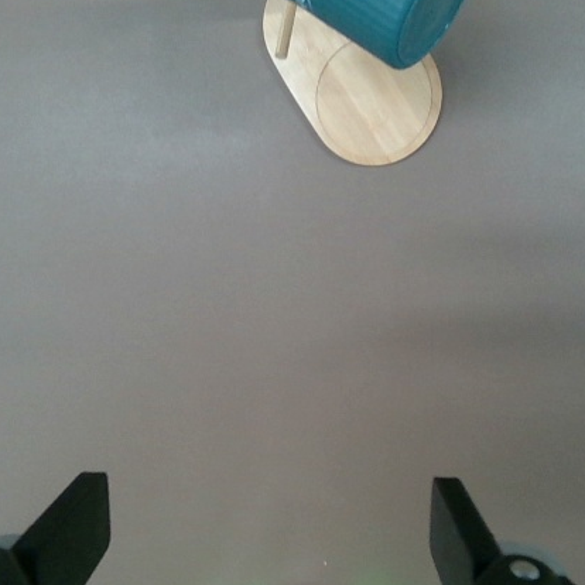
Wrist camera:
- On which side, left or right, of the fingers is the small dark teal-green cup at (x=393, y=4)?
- right
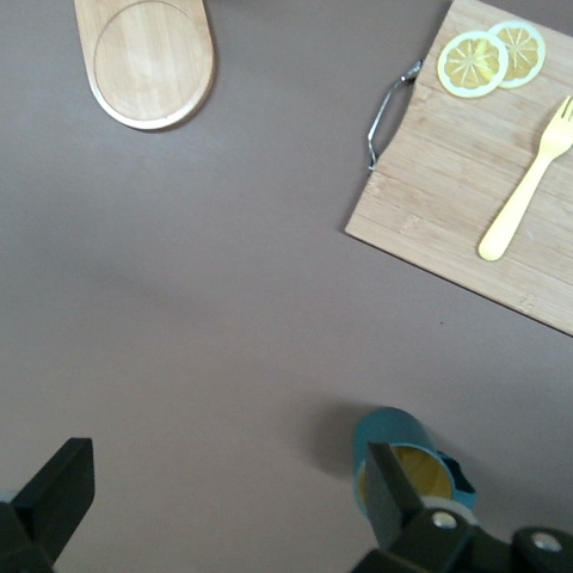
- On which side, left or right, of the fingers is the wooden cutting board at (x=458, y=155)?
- right
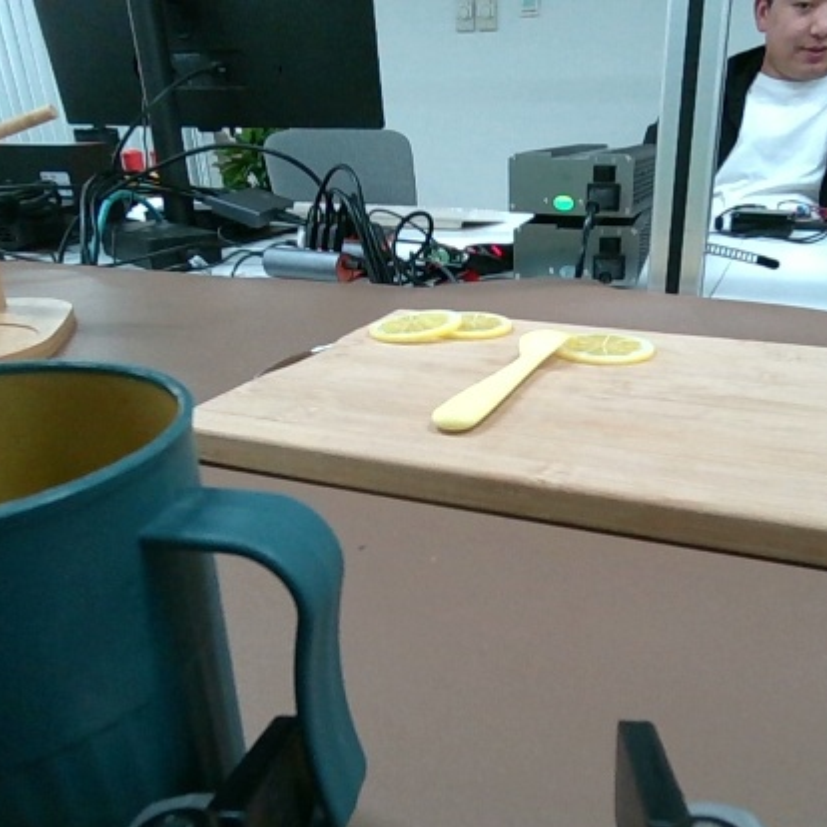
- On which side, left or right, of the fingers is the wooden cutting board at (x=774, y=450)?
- right
